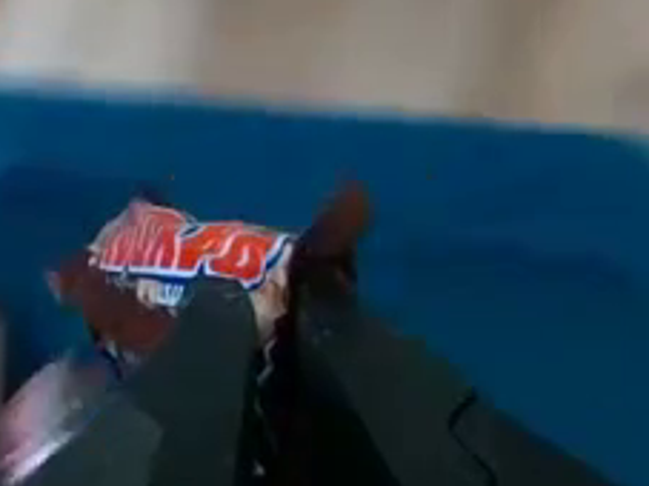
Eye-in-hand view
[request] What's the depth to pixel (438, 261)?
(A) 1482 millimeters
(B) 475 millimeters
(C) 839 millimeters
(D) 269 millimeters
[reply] D
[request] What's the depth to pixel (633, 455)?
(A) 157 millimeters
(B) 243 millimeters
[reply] B
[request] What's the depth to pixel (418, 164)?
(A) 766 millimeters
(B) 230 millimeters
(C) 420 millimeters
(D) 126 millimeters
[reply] B
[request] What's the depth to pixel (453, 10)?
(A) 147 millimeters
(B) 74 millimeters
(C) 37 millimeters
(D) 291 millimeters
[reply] D
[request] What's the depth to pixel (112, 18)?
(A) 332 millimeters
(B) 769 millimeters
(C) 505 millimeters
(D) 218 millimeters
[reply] A
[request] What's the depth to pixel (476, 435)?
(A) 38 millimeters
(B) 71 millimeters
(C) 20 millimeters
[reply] B
